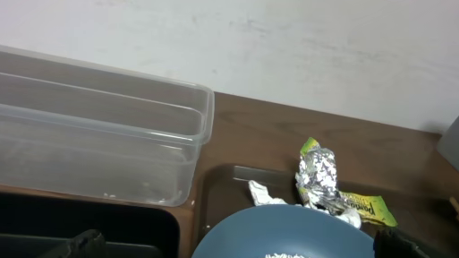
Along the tool's pointing axis, how far past the tip is the foil wrapper near (318, 186)? Round it. Spell it out.
Answer:
twenty-three centimetres
What's the left-right separation from the fingertips to the foil wrapper near (318, 186)? Round it. Spell it out.
Answer:
ten centimetres to the right
